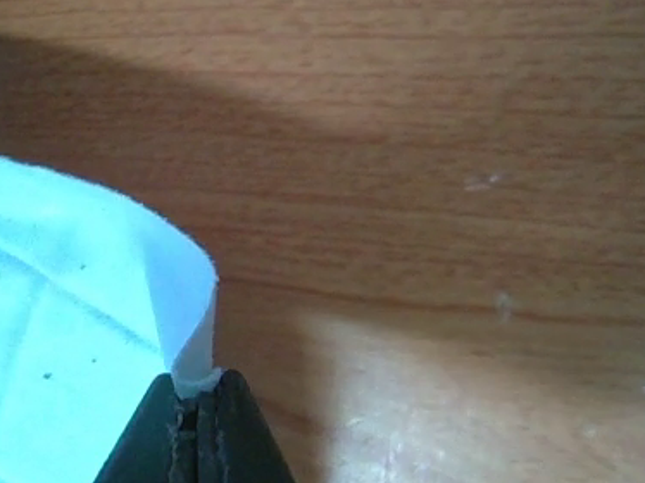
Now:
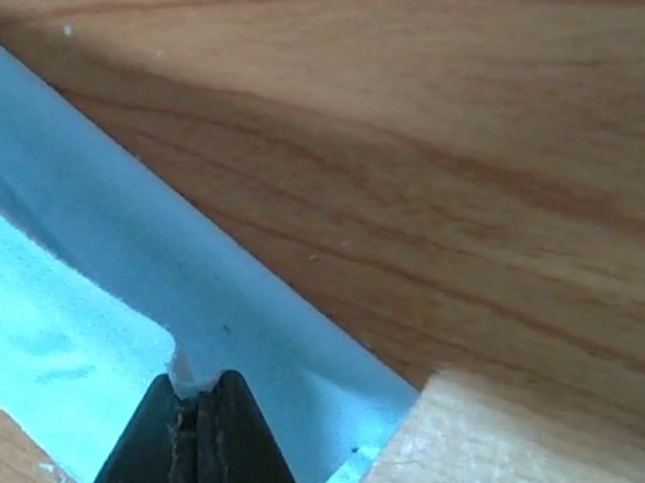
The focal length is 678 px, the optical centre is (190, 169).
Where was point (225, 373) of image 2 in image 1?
on the gripper
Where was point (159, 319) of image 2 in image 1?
out of view
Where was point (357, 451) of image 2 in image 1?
out of view
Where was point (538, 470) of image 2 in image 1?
out of view
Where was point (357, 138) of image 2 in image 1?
hidden
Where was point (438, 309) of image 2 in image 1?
out of view
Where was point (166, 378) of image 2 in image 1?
on the gripper
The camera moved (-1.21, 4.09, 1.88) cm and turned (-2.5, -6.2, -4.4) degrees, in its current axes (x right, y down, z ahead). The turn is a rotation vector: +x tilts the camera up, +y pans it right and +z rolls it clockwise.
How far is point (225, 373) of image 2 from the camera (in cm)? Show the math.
Match in image 1: it moves with the camera, so can't triangulate
Depth by eye ≈ 9.1 cm
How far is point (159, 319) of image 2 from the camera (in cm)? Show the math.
Match in image 1: out of view, so can't triangulate
Depth by eye ≈ 12.5 cm
